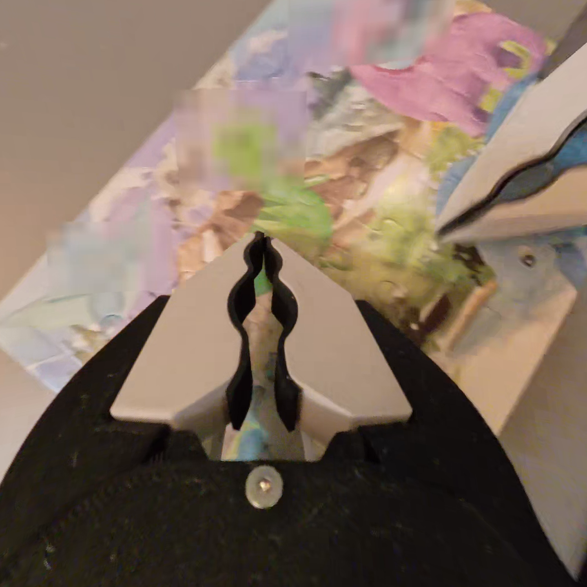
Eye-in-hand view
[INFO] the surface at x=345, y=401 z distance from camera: 70 millimetres
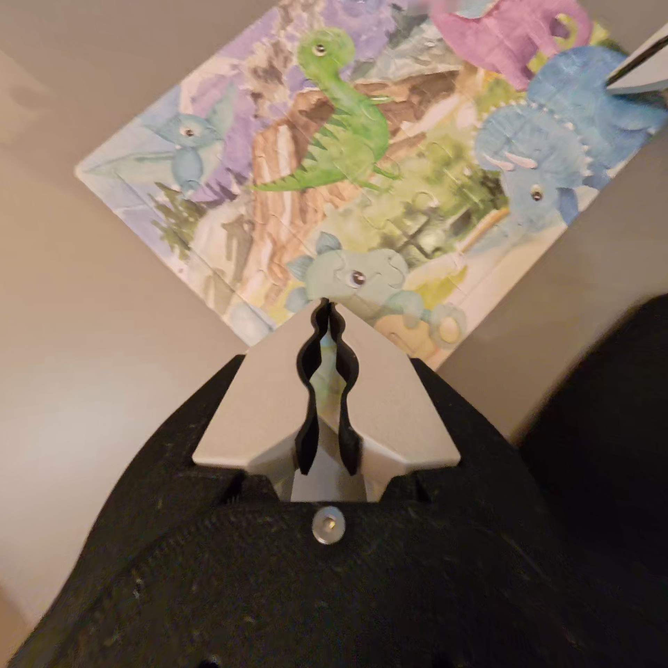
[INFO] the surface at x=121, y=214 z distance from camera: 150 millimetres
